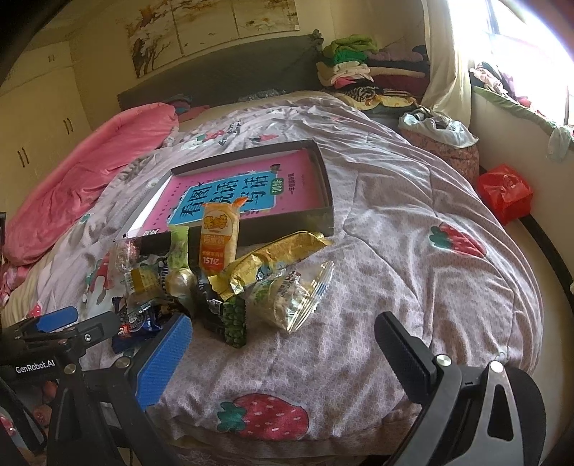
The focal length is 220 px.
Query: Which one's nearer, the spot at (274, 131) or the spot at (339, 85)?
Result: the spot at (274, 131)
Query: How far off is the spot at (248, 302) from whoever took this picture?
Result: approximately 17 centimeters
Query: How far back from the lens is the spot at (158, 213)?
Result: approximately 33 centimeters
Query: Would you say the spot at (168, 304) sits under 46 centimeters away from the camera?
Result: yes
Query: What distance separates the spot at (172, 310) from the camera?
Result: approximately 19 centimeters
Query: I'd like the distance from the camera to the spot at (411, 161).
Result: approximately 30 centimeters
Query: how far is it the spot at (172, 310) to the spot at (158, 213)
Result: approximately 21 centimeters
